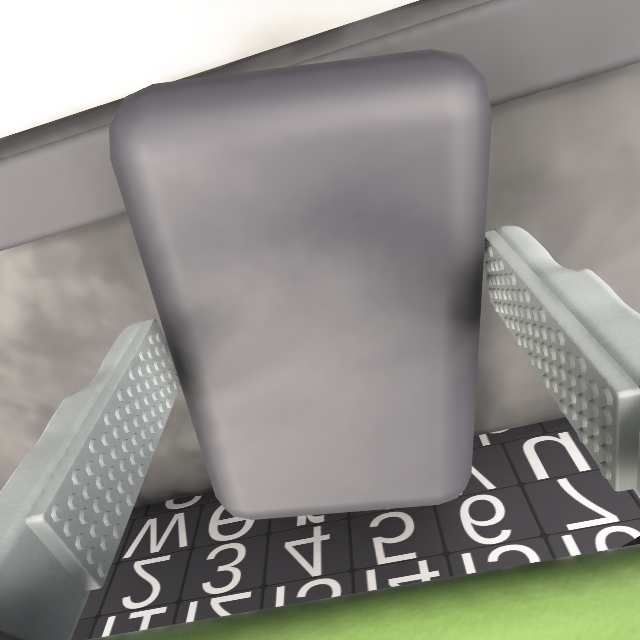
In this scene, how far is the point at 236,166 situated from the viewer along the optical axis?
108 millimetres

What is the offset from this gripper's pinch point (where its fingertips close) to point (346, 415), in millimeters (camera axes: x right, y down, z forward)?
(7, 31, -4)

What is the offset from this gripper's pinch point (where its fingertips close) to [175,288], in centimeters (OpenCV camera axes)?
(-3.6, -0.4, -2.3)

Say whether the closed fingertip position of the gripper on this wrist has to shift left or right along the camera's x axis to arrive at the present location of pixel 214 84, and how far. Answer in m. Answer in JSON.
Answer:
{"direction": "left", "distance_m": 0.023}

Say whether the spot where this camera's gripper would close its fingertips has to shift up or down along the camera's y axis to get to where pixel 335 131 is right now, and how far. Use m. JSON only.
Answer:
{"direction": "up", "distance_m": 0.036}

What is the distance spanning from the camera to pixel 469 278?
0.406ft

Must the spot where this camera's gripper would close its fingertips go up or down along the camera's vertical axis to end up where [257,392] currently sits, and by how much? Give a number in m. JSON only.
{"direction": "down", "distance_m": 0.024}

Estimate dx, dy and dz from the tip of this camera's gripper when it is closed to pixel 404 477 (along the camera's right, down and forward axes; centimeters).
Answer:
(2.6, 5.3, 0.9)

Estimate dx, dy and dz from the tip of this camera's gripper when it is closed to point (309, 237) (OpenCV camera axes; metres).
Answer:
(-0.003, -0.015, -0.030)

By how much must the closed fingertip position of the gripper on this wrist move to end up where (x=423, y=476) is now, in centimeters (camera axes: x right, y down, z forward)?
(3.2, 5.3, 0.9)

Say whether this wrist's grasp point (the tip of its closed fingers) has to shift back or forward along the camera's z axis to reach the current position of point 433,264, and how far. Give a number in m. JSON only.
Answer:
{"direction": "back", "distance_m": 0.027}

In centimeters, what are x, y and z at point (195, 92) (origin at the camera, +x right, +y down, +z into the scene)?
(-2.7, -4.9, 10.6)

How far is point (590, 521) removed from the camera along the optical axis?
0.542ft

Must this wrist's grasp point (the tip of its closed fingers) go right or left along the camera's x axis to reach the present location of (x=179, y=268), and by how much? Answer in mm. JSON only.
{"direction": "left", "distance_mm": 34}

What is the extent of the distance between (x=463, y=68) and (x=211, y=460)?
12.7 centimetres

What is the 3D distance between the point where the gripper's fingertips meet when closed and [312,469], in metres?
0.051

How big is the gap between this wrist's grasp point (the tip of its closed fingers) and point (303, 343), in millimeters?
19

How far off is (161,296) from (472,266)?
79mm

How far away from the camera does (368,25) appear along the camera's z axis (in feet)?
0.439

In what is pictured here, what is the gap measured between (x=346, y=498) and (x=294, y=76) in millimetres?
123
